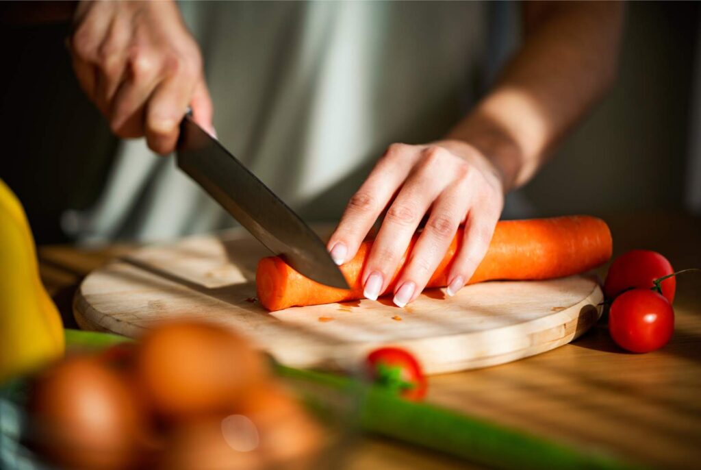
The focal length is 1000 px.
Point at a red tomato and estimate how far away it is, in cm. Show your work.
Position in the image: (639, 273)
Endpoints: (606, 275), (673, 271)
Apparent size = √((673 − 606)² + (275 − 271)²) = 67 px
Physical size ≈ 4.0 cm
Depth = focal length × physical size ÷ apparent size = 1000 × 4.0 ÷ 67 = 59.7 cm
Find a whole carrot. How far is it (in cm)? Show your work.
Position in the image: (497, 263)
Endpoints: (259, 291), (609, 238)
Apparent size = √((609 − 259)² + (291 − 238)²) = 354 px
Physical size ≈ 21.9 cm
Depth = focal length × physical size ÷ apparent size = 1000 × 21.9 ÷ 354 = 61.9 cm
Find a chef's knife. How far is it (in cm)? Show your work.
Position in the image: (254, 205)
Endpoints: (181, 135), (346, 288)
Apparent size = √((346 − 181)² + (288 − 135)²) = 225 px
Physical size ≈ 13.2 cm
Depth = focal length × physical size ÷ apparent size = 1000 × 13.2 ÷ 225 = 58.7 cm
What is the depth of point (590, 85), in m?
0.787
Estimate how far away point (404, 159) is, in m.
0.607
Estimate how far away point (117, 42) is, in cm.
65.0
